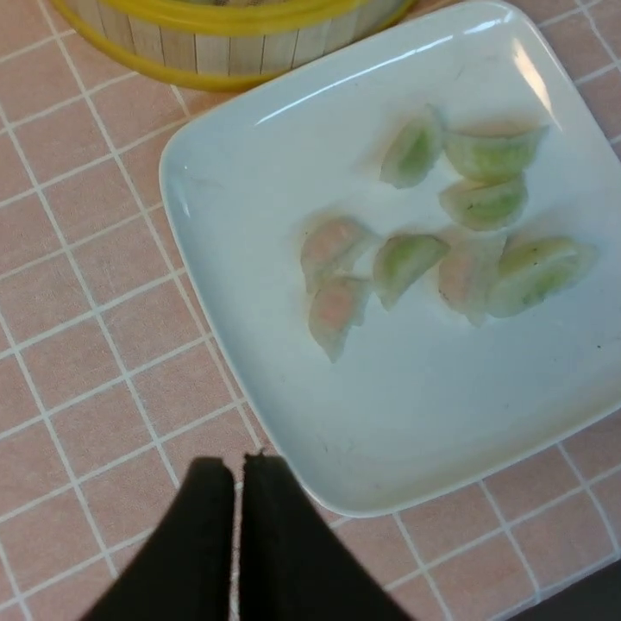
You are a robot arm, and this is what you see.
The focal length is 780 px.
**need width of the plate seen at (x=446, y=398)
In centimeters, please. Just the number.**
23.6

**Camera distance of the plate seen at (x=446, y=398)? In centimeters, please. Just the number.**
40.6

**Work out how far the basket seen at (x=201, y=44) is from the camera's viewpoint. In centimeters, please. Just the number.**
39.9

